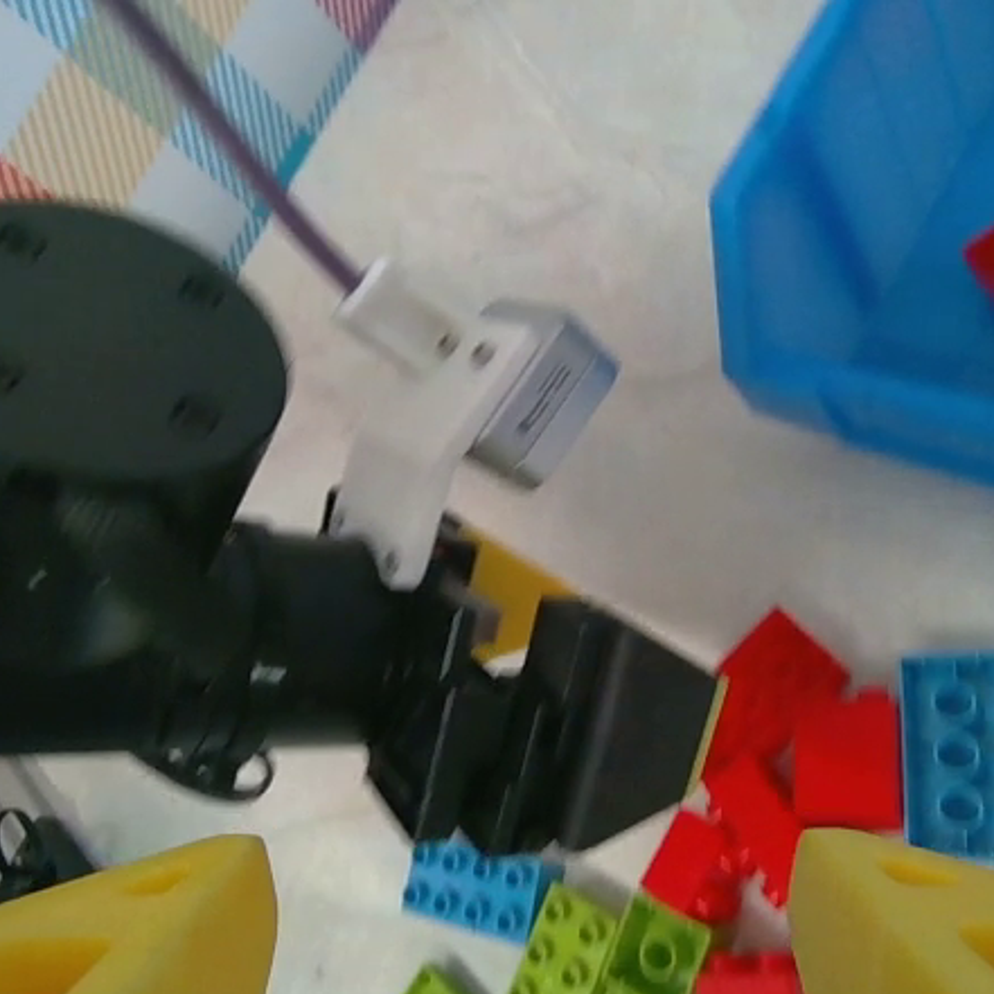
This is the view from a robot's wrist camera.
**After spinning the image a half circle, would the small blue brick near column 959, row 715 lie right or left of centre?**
left

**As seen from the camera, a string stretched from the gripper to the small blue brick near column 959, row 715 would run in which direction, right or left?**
right

